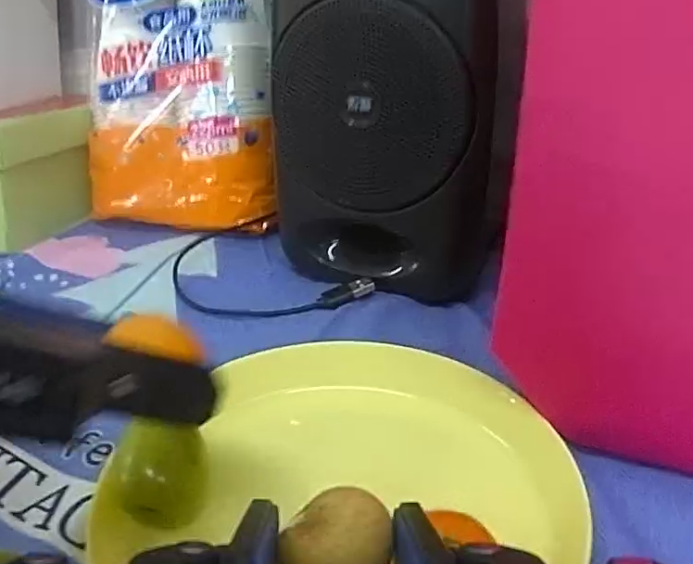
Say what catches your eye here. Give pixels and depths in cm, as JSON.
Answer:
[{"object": "small brown round fruit", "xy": [336, 540], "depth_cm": 11.9}, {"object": "green fruit", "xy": [156, 474], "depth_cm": 23.4}, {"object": "yellow plate", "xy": [417, 424], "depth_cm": 29.7}]

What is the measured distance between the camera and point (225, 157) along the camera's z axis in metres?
0.447

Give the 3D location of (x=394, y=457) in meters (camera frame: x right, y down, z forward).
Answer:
(0.020, 0.073, 0.281)

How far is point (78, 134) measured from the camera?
1.590ft

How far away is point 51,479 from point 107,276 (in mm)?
178

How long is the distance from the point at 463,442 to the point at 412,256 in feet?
0.418

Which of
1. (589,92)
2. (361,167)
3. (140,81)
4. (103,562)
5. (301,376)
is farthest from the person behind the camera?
(140,81)

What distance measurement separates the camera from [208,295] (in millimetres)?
400

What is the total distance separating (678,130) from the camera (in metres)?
0.244

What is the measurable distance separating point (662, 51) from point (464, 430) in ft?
0.594

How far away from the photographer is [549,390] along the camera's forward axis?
10.49 inches

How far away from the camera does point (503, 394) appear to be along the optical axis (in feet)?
0.933

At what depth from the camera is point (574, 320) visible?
0.850ft

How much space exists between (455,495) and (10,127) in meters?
0.372

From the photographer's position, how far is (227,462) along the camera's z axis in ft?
0.908

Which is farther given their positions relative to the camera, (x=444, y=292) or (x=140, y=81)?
(x=140, y=81)

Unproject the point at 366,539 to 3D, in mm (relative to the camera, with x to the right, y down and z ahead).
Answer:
(4, 47, 120)

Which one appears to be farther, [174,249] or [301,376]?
[174,249]
